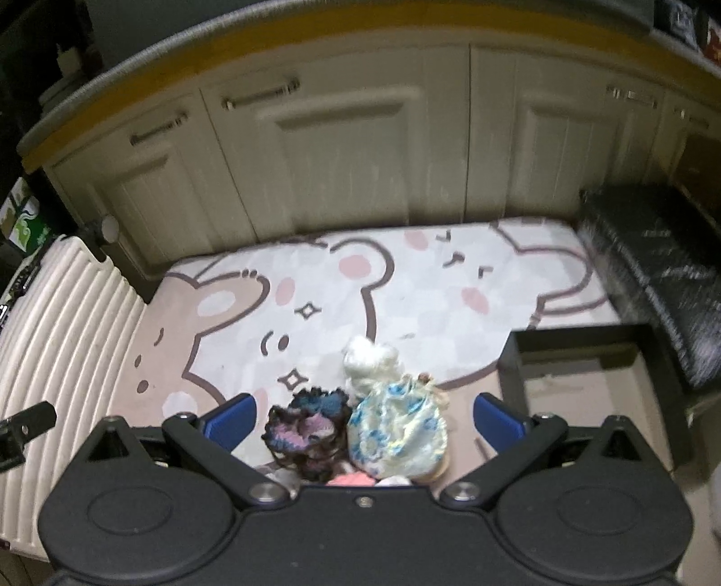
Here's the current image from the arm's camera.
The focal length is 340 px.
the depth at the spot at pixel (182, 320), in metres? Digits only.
0.477
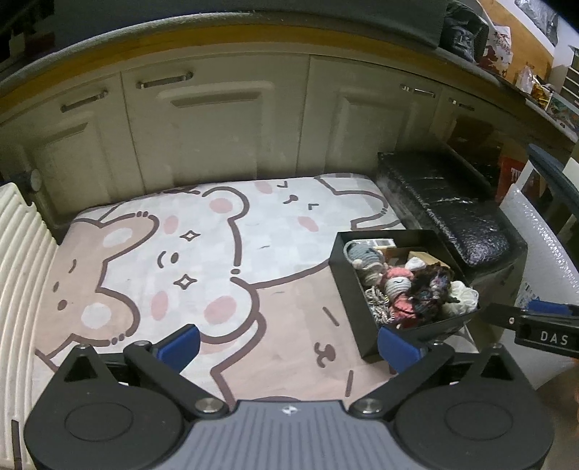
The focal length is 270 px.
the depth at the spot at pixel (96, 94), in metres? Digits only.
0.305
